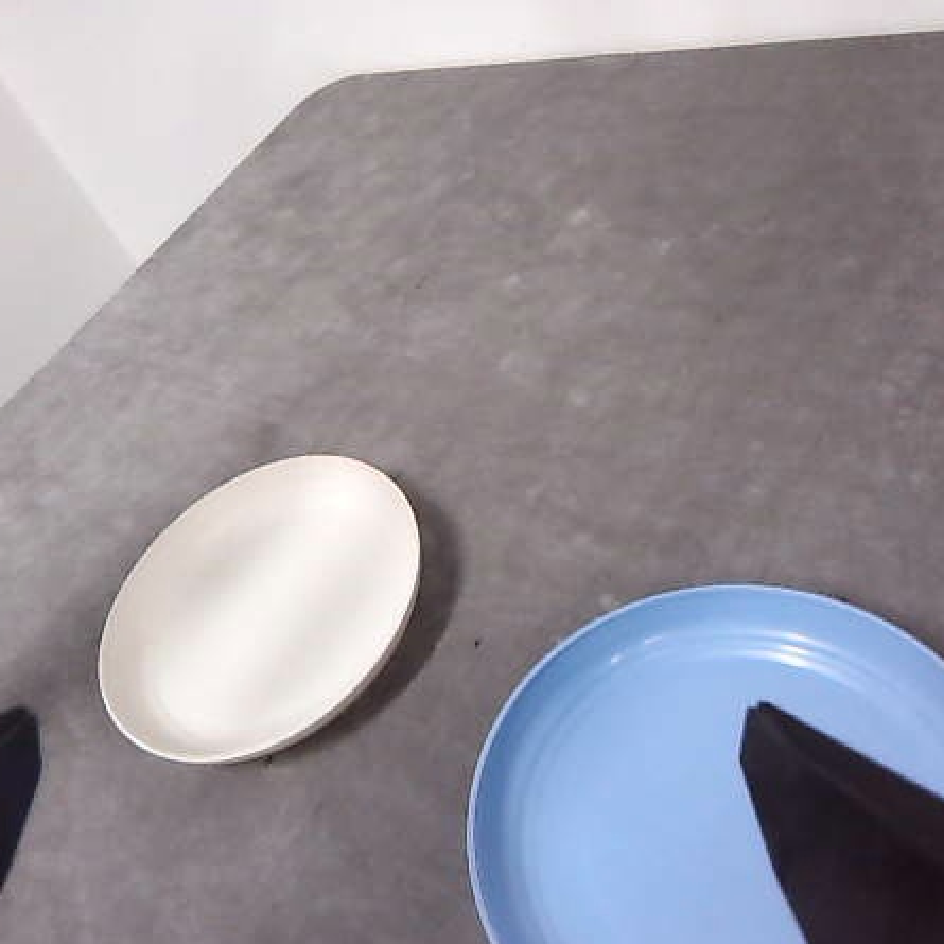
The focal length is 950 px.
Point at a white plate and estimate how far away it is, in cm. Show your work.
Pixel: (261, 609)
Edges: (134, 739), (392, 481)
Span in pixels = sqrt((392 - 134)**2 + (739 - 481)**2) = 365 px
Actual span ~ 19.4 cm
Depth = focal length * actual span / span in pixels = 950 * 19.4 / 365 = 50.5 cm
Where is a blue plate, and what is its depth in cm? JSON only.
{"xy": [631, 900], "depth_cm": 36.6}
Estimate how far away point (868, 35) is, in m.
0.650
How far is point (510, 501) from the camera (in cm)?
52.1
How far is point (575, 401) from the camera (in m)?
0.548
